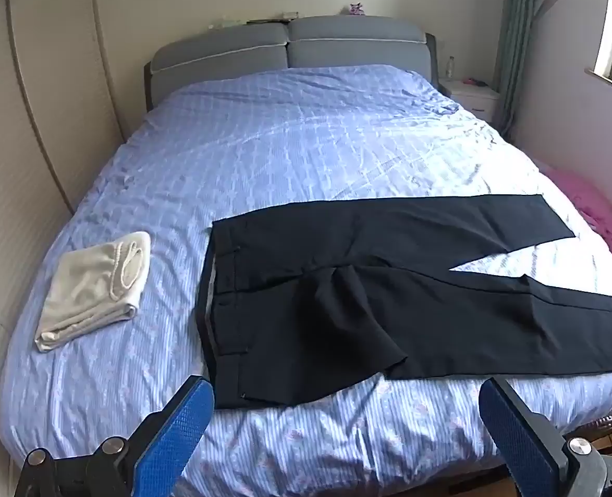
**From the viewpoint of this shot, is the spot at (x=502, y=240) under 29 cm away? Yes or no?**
No

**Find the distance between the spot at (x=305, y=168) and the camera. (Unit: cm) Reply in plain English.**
The camera sees the spot at (x=305, y=168) at a depth of 91.3 cm.

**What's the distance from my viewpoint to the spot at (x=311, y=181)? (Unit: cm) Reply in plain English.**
From where the picture was taken, the spot at (x=311, y=181) is about 85.9 cm away.

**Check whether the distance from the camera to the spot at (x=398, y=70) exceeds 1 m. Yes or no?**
Yes

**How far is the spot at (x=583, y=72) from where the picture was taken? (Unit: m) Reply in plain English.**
The spot at (x=583, y=72) has a depth from the camera of 1.133 m.

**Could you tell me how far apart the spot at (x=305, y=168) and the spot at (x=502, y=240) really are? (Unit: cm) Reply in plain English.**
A string stretched from the spot at (x=305, y=168) to the spot at (x=502, y=240) would measure 56.5 cm.

